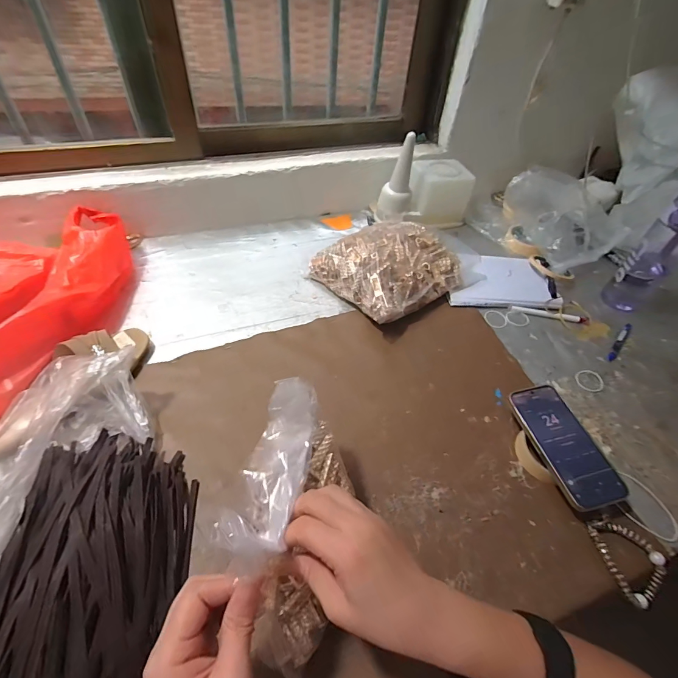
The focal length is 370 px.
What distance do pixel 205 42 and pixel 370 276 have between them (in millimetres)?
566

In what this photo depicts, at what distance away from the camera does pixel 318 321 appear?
2.075 ft

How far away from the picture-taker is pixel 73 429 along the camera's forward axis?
454mm

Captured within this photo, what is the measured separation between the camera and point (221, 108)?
78.9 cm

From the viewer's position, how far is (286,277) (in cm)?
69.5

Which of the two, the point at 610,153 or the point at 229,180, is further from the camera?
the point at 610,153

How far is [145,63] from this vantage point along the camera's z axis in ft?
2.023

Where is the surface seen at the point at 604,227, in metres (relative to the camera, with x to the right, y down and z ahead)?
(0.601, -0.253, 0.832)

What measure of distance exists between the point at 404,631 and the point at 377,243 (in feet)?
1.779

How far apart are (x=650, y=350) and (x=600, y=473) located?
1.110 ft

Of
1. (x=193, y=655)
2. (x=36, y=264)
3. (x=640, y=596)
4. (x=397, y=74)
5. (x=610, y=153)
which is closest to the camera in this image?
(x=193, y=655)

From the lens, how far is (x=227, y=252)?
2.403 feet

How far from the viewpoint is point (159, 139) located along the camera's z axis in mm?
696

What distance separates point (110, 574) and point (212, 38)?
2.875 feet

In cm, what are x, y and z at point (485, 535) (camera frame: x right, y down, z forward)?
(16.8, 22.5, 42.0)

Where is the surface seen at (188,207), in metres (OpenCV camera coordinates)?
(-0.305, -0.266, 0.748)

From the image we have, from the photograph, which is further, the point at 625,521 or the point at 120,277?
the point at 120,277

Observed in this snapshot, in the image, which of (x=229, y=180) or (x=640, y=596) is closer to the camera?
(x=640, y=596)

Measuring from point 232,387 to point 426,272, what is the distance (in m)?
0.379

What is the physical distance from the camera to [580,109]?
2.797ft

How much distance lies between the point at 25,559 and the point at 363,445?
358mm

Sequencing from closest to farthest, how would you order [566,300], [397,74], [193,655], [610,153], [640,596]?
1. [193,655]
2. [640,596]
3. [566,300]
4. [397,74]
5. [610,153]

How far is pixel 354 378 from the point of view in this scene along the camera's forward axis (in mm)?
554
